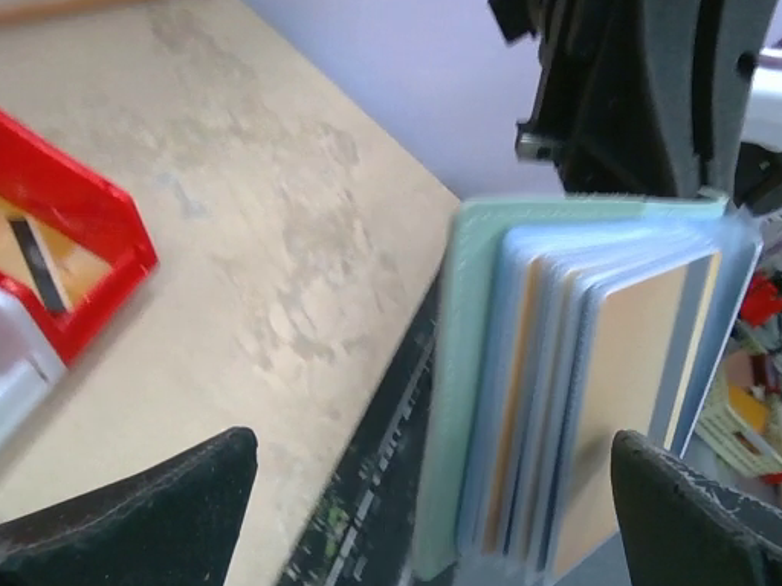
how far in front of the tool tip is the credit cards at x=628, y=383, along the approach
0.8 cm
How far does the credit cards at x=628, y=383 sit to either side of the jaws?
right by 4.7 cm
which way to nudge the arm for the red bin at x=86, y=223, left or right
left
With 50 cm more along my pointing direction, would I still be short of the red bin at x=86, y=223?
no
